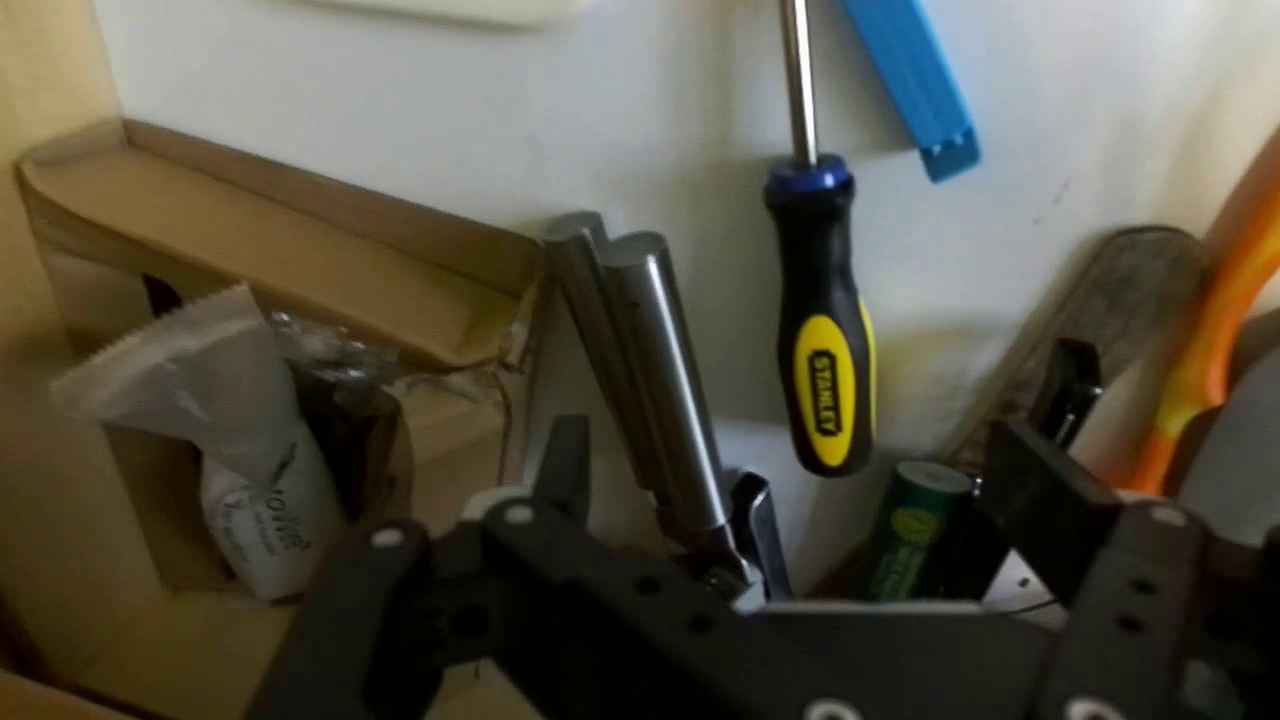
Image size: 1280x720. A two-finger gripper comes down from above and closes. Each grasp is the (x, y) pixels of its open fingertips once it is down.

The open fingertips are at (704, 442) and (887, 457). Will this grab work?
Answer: No

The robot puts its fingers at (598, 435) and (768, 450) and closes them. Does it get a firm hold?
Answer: Yes

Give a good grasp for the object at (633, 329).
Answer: [[601, 433], [762, 425]]

